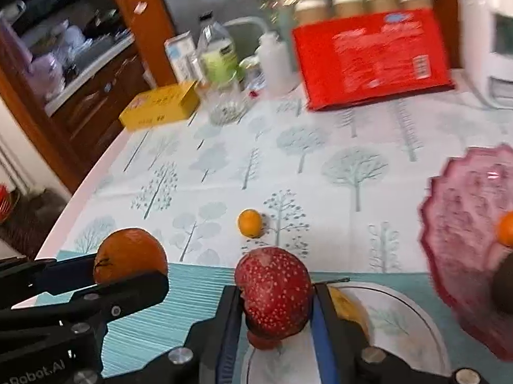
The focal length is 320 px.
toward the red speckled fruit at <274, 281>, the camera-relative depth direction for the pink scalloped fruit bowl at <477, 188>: closer
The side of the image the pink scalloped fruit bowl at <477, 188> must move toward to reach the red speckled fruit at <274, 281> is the left.
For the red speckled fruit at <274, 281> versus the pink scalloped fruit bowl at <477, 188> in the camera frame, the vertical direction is down.
